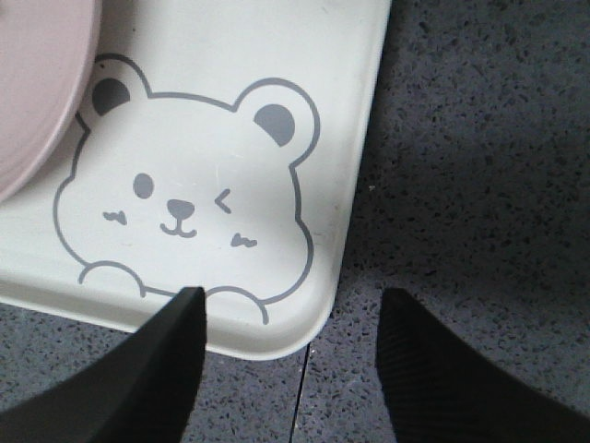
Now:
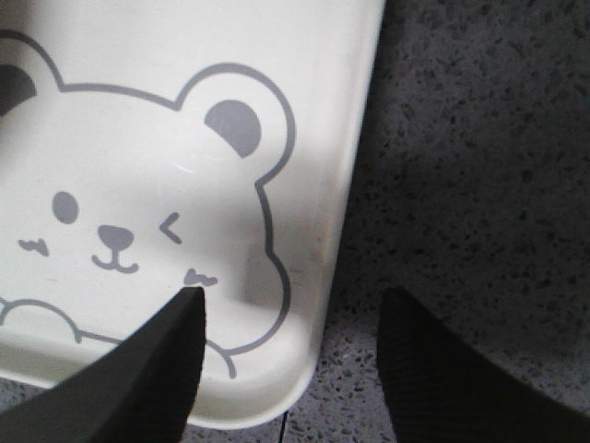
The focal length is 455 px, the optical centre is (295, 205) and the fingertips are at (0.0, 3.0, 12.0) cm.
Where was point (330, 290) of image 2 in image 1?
[344, 251]
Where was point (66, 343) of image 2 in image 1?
[133, 297]
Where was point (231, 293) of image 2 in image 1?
[267, 252]
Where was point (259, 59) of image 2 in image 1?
[295, 75]
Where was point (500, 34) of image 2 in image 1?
[465, 59]
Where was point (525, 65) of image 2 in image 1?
[483, 81]
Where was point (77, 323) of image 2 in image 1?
[144, 280]
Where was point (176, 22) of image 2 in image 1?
[236, 49]
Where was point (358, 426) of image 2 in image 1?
[365, 366]
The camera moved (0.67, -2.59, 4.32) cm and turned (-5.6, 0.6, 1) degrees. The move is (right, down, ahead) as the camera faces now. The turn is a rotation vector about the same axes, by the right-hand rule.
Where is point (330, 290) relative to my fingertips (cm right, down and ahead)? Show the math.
Match in image 1: (344, 251)
Lens distortion: small
Without the rotation = (344, 251) rotated by (5.6, -0.6, -1) degrees = (339, 206)
Shift in y = 206 - 290 = -84 px
Pixels from centre = 206 - 205 = 1 px
Depth = (focal length * move down - pixels from centre * move ahead) / shift = (455 * (-2.59) - 1 * 4.32) / (-84) = (-1178.45 - 4.32) / (-84) = -1182.77 / (-84) = 14.1 cm
Right of the camera = (x - centre x) * depth / focal length = (330 - 295) * 14.1 / 455 = 1.1 cm
Down from the camera = (y - centre y) * depth / focal length = (290 - 205) * 14.1 / 455 = 2.6 cm
Offset = (right, down, depth) - fingertips = (1.1, 2.6, 14.1) - (0.0, 3.0, 12.0) = (1.1, -0.4, 2.1) cm
Is that point where the fingertips would close? no
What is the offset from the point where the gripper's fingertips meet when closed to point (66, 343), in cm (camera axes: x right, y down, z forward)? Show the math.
Match in image 1: (133, 297)
Lens distortion: small
Without the rotation = (133, 297) rotated by (5.6, -0.6, -1) degrees = (131, 255)
Shift in y = 255 - 343 = -88 px
Pixels from centre = 255 - 205 = 50 px
Depth = (focal length * move down - pixels from centre * move ahead) / shift = (455 * (-2.59) - 50 * 4.32) / (-88) = (-1178.45 - 216) / (-88) = -1394.45 / (-88) = 15.8 cm
Right of the camera = (x - centre x) * depth / focal length = (66 - 295) * 15.8 / 455 = -8.0 cm
Down from the camera = (y - centre y) * depth / focal length = (343 - 205) * 15.8 / 455 = 4.8 cm
Offset = (right, down, depth) - fingertips = (-8.0, 4.8, 15.8) - (0.0, 3.0, 12.0) = (-8.0, 1.8, 3.8) cm
Is that point where the fingertips would close? no
